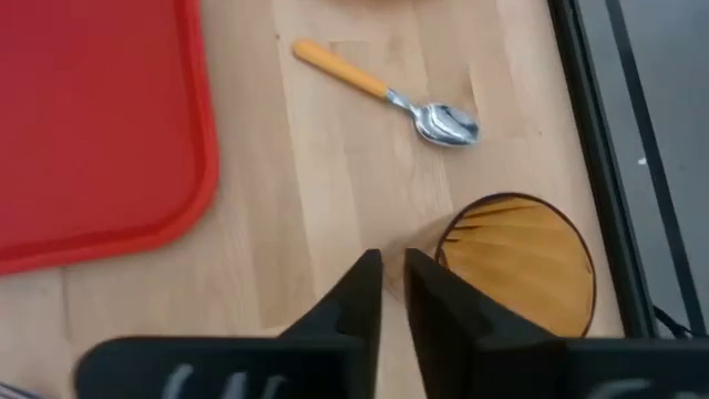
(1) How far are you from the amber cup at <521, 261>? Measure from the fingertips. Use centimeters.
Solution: 12.1 centimetres
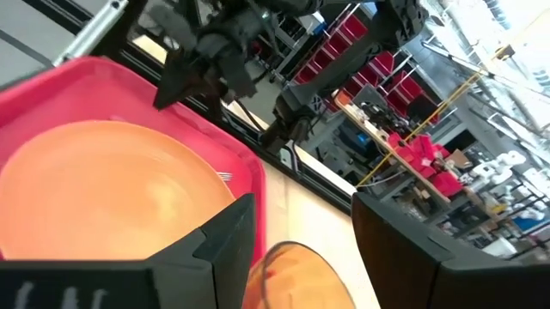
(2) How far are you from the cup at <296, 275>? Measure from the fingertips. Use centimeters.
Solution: 13.1 centimetres
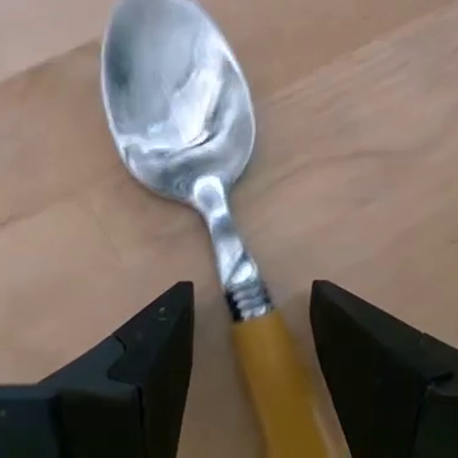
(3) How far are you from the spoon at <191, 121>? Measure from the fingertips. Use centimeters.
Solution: 5.4 centimetres
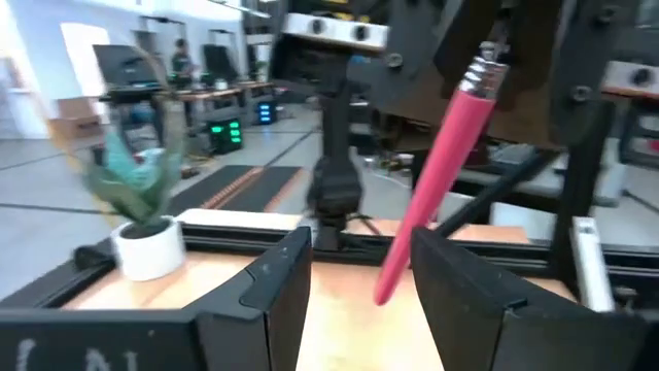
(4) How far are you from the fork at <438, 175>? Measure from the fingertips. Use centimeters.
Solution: 3.4 centimetres
